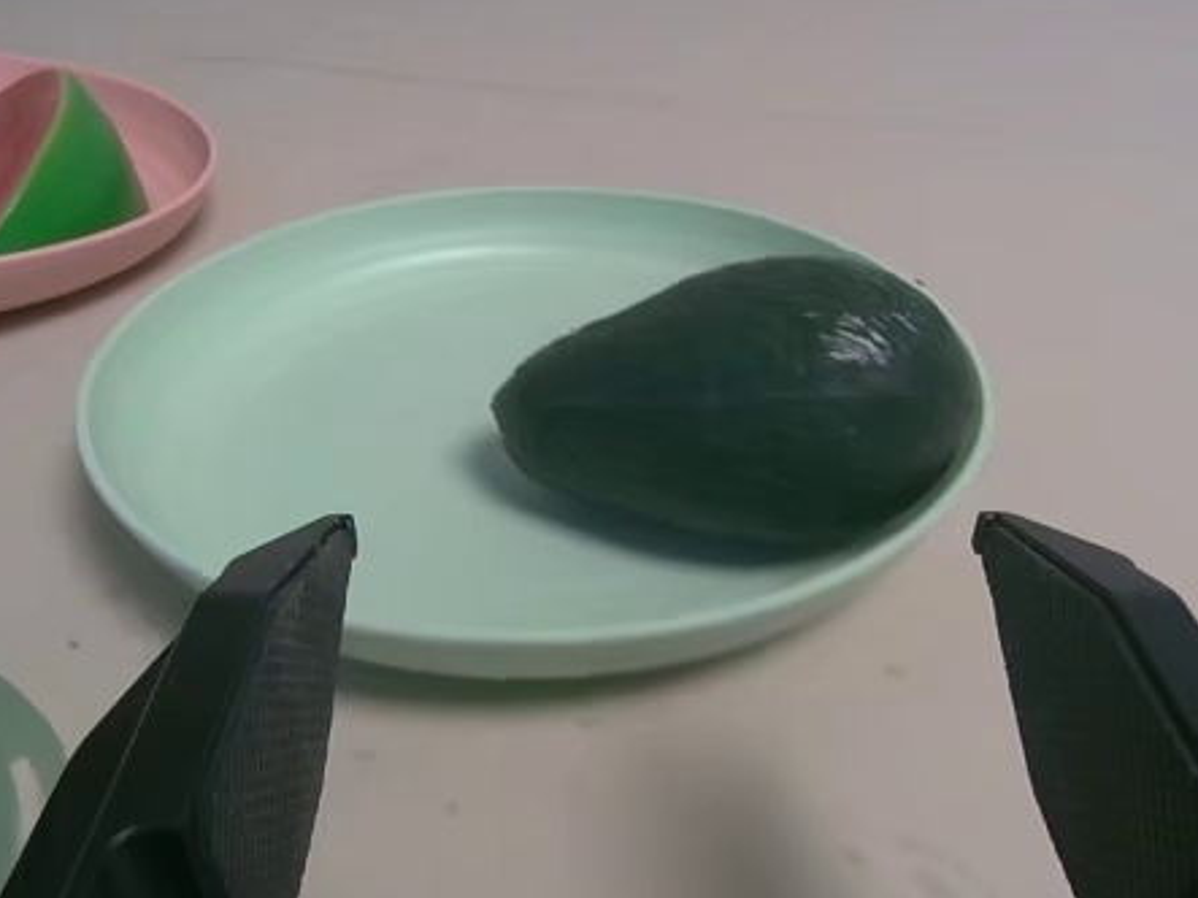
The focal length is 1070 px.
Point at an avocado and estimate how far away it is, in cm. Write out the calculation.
Location: (782, 396)
Edges: (496, 400), (980, 400)
Apparent size = 980 - 496 = 484 px
Real size ≈ 9.3 cm
Distance = focal length · real size / apparent size = 1070 · 9.3 / 484 = 20.6 cm
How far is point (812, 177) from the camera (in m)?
0.38
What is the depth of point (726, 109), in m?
0.43
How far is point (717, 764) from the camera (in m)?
0.17
